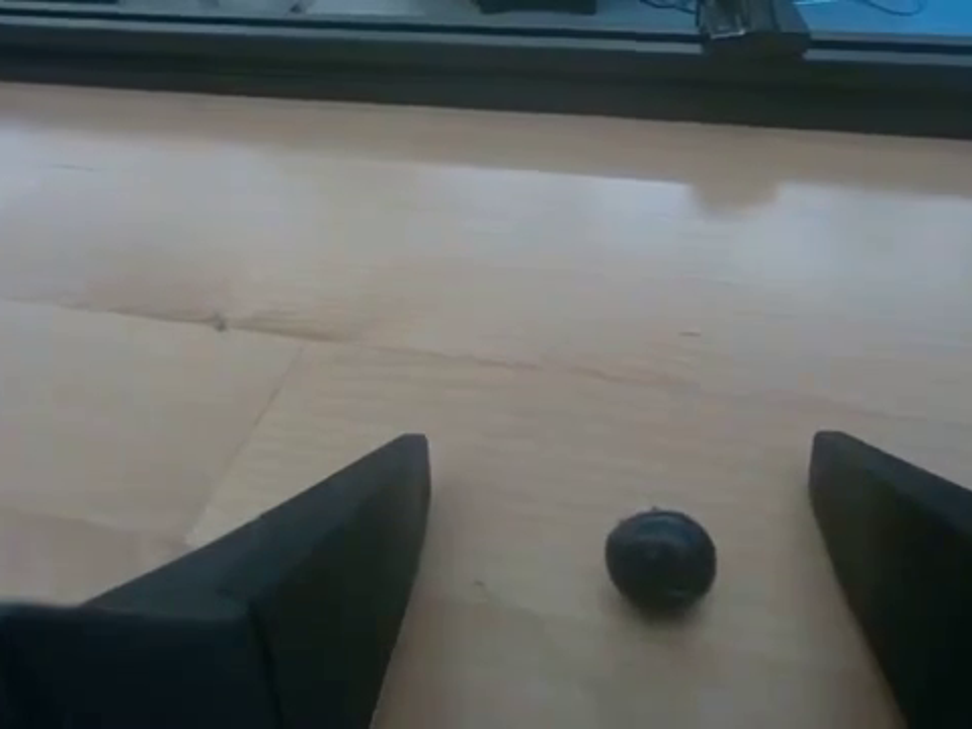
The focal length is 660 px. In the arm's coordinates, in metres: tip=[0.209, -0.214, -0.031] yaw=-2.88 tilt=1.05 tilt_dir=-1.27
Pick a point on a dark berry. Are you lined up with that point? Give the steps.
Dark berry: at (661, 557)
Spot straight below the gripper: (633, 483)
Gap right in the picture ~ 0.004 m
Gap up in the picture ~ -0.017 m
Picture right, in the arm's axes = (cos(yaw), sin(yaw)) = (cos(-2.88), sin(-2.88)) = (-0.966, -0.259)
Picture up, in the arm's axes = (-sin(yaw), cos(yaw)) = (0.259, -0.966)
Move = gap right * picture right + gap up * picture up = 0.004 * (-0.966, -0.259) + (-0.017) * (0.259, -0.966) = (-0.008, 0.015) m
Target = tip + move = (0.209, -0.214) + (-0.008, 0.015) = (0.201, -0.199) m
Length of the move = sqrt((-0.008)**2 + 0.015**2) = 0.017 m
Lined up (within 0.02 m)? 0.017 < 0.02, so yes
